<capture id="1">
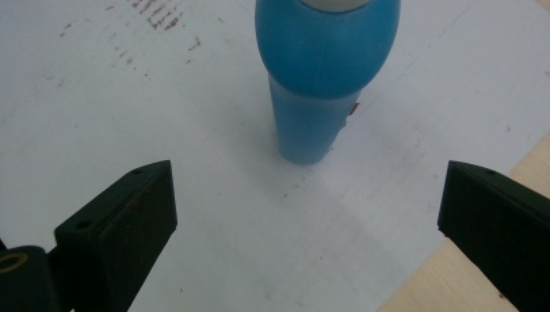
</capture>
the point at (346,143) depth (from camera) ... 26 centimetres
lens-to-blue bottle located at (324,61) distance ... 10 centimetres
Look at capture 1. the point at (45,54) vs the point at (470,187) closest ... the point at (470,187)
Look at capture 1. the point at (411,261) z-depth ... 24 centimetres
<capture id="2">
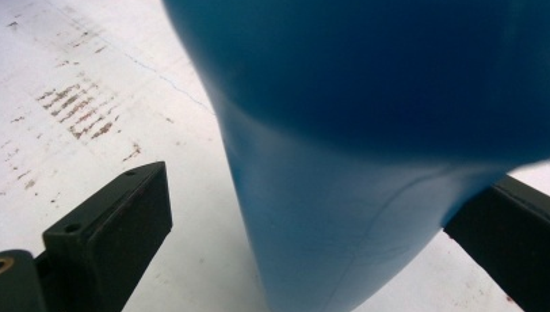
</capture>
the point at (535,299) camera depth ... 6 centimetres
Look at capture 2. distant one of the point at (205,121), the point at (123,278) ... the point at (205,121)
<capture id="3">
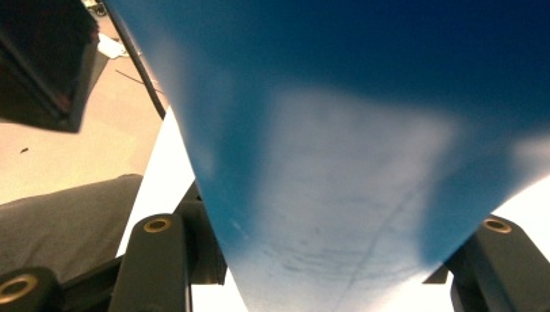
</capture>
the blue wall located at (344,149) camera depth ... 4 centimetres
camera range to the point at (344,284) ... 7 centimetres
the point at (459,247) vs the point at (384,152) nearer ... the point at (384,152)
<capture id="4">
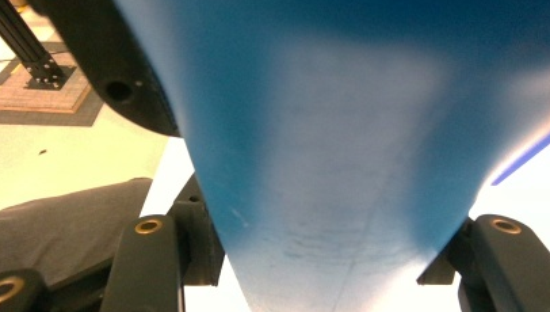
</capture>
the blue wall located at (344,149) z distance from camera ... 4 centimetres
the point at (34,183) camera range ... 105 centimetres
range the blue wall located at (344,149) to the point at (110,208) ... 41 centimetres
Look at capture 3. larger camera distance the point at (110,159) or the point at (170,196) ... the point at (110,159)
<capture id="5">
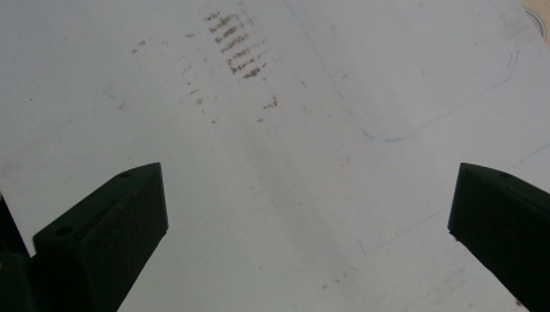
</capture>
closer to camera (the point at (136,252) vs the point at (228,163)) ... the point at (136,252)
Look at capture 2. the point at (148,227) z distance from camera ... 8 centimetres
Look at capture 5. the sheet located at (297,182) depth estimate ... 26 centimetres
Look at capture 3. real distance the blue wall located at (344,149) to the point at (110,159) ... 124 centimetres
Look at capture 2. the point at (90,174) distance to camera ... 19 centimetres
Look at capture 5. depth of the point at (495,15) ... 28 centimetres
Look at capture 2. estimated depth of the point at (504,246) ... 7 centimetres
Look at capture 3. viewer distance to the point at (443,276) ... 8 centimetres
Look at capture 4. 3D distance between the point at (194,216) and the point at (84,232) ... 36 centimetres
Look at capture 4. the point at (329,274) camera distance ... 7 centimetres
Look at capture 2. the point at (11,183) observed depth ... 19 centimetres
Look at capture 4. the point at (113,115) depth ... 126 centimetres
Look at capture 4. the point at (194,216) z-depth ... 8 centimetres
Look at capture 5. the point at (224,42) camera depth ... 27 centimetres
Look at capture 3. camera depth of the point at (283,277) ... 7 centimetres
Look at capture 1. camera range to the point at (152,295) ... 24 centimetres
